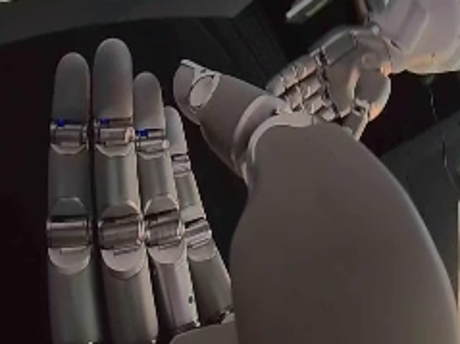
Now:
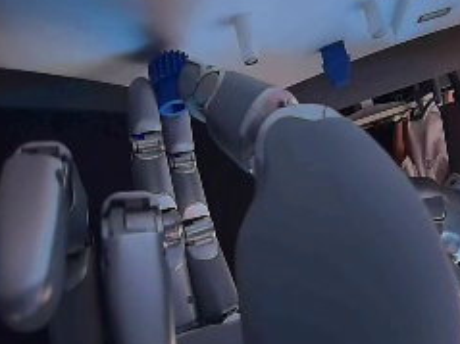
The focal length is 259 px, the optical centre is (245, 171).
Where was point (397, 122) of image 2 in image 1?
out of view
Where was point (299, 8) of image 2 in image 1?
out of view
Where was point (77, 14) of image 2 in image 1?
out of view
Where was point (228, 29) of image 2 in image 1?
out of view
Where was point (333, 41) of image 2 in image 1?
out of view
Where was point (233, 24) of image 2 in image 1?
out of view
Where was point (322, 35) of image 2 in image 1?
out of view
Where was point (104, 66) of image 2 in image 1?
out of view
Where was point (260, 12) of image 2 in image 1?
out of view
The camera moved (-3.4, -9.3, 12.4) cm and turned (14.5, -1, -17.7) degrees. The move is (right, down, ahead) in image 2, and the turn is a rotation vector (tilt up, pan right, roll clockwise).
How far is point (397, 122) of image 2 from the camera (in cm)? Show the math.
Same point in image 1: out of view, so can't triangulate
Depth ≈ 150.1 cm
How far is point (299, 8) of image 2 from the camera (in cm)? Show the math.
Same point in image 1: out of view, so can't triangulate
Depth ≈ 12.1 cm
